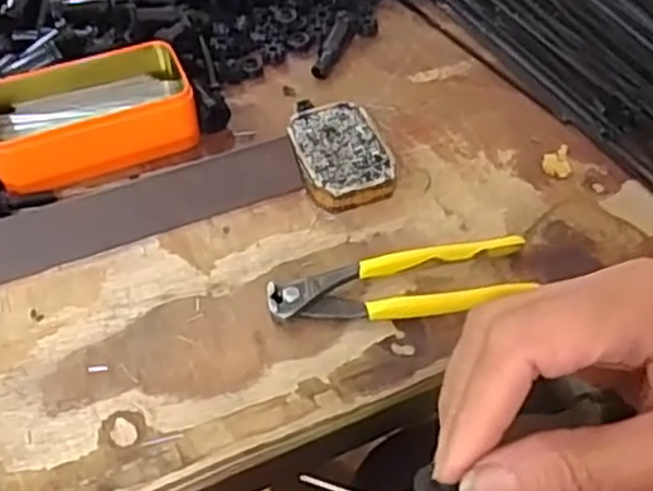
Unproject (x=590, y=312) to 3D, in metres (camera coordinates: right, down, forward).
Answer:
(0.073, 0.018, 0.216)

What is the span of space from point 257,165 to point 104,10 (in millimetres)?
191

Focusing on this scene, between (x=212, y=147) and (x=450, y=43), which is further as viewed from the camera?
(x=450, y=43)

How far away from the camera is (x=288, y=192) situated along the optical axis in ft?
1.771

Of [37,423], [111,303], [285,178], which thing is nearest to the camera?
[37,423]

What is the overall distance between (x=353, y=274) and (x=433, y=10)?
11.73 inches

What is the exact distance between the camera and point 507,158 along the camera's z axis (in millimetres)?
560

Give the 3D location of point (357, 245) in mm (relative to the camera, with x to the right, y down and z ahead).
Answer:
(20, 0, 517)

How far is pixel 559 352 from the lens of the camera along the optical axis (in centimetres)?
21.6

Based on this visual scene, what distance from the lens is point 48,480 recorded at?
41.1cm

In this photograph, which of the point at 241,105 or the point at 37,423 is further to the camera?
the point at 241,105

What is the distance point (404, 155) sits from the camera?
1.847ft

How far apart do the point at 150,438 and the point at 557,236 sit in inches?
11.20

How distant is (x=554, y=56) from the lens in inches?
24.22

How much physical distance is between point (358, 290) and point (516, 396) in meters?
0.275

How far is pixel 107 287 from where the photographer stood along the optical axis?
0.494 meters

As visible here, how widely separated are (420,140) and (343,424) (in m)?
0.231

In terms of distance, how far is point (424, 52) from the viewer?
641 millimetres

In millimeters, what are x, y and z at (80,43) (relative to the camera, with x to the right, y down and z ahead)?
(-189, -155, 598)

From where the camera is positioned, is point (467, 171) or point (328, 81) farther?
point (328, 81)

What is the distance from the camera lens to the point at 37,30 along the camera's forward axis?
1.983ft

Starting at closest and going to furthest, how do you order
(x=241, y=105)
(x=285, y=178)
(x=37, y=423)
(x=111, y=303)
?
(x=37, y=423)
(x=111, y=303)
(x=285, y=178)
(x=241, y=105)

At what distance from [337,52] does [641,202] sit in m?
0.261
